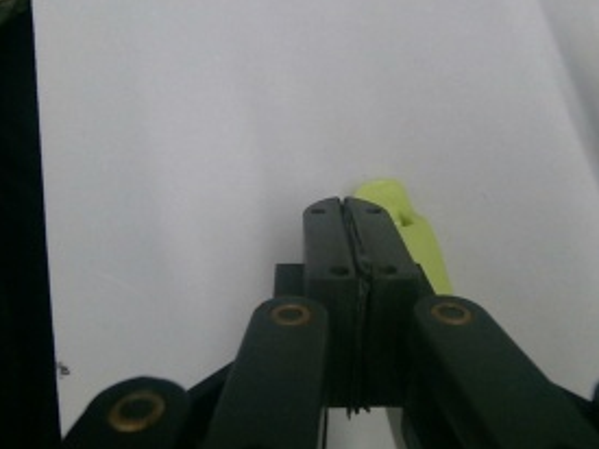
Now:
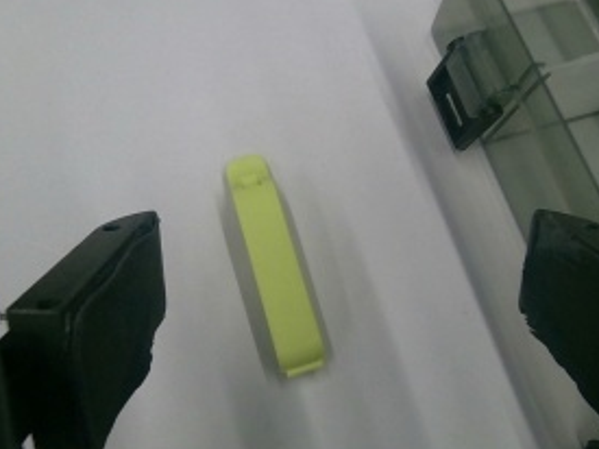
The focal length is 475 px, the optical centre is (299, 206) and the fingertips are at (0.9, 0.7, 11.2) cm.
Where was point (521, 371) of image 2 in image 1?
out of view
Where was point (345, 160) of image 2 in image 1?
[512, 189]
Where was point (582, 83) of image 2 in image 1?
out of view
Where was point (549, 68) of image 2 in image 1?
out of view
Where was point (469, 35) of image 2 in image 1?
out of view
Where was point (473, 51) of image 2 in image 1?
out of view
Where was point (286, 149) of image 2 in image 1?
[430, 171]
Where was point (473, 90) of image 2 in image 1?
out of view
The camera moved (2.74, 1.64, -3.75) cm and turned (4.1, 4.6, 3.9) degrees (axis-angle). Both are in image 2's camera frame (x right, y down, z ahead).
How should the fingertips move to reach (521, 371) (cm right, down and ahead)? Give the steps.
Same point in image 1: out of view, so can't triangulate
Estimated depth ≈ 13.8 cm
Right of the camera = (x - centre x) × depth / focal length = (521 - 299) × 13.8 / 475 = 6.4 cm
Down from the camera = (y - centre y) × depth / focal length = (371 - 206) × 13.8 / 475 = 4.8 cm
Offset = (right, down, depth) - fingertips = (6.4, 4.8, 13.8) - (0.9, 0.7, 11.2) = (5.5, 4.1, 2.6) cm
Between the fingers? no
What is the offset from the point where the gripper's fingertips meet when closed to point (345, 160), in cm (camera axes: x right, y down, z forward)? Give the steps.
Same point in image 1: (512, 189)
Lens distortion: small
Without the rotation = (512, 189) rotated by (-4.1, -4.6, -3.9) degrees = (467, 210)
Shift in x = 467 - 345 = 122 px
Pixels from centre = 467 - 299 = 168 px
Depth = (focal length × move right - pixels from centre × move ahead) / shift = (475 × 2.74 - 168 × (-3.75)) / 122 = (1301.5 - (-630)) / 122 = 1931.5 / 122 = 15.8 cm
Right of the camera = (x - centre x) × depth / focal length = (345 - 299) × 15.8 / 475 = 1.5 cm
Down from the camera = (y - centre y) × depth / focal length = (160 - 206) × 15.8 / 475 = -1.5 cm
Offset = (right, down, depth) - fingertips = (1.5, -1.5, 15.8) - (0.9, 0.7, 11.2) = (0.6, -2.2, 4.6) cm
Between the fingers? no
